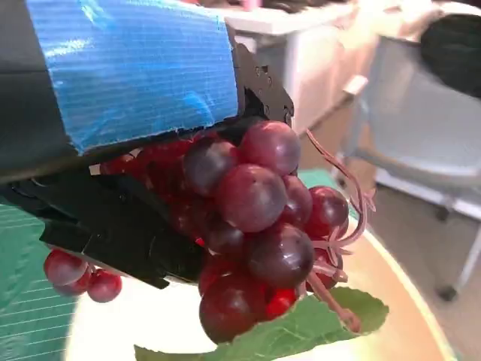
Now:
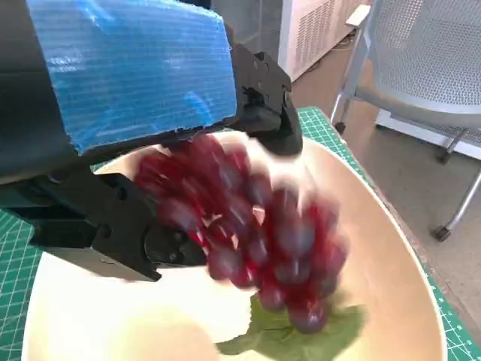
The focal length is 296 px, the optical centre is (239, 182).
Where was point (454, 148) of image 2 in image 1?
[454, 208]
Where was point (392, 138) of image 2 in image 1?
[392, 196]
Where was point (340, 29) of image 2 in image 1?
[337, 95]
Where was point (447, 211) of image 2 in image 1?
[453, 271]
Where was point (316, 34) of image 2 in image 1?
[316, 98]
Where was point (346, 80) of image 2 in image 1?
[346, 140]
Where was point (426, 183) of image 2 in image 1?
[429, 241]
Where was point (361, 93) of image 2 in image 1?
[361, 153]
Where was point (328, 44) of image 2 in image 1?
[327, 107]
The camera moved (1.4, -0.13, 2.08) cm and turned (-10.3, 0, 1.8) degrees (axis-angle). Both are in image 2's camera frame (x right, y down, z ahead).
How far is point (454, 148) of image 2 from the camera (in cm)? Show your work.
Same point in image 1: (454, 208)
Lens distortion: small
Without the rotation = (454, 208) rotated by (10.3, 0, -1.8) degrees = (454, 148)
Parallax in x = 454 - 454 = 0 px, too small to triangulate
Depth by eye ≈ 138.5 cm
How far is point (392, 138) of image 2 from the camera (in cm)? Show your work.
Same point in image 1: (392, 196)
Lens distortion: small
Without the rotation = (392, 196) rotated by (10.3, 0, -1.8) degrees = (393, 138)
Parallax in x = 393 - 392 = 1 px, too small to triangulate
Depth by eye ≈ 155.0 cm
